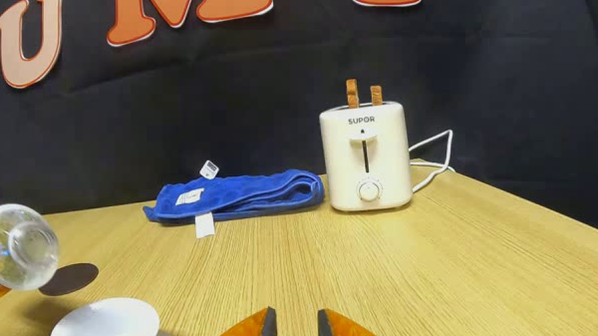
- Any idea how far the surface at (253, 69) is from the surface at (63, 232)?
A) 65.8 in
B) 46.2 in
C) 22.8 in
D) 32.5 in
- C
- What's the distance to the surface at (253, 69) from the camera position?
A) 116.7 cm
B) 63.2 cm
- B
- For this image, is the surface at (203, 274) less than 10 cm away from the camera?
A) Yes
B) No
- B
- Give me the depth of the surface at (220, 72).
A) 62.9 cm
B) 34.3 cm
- A
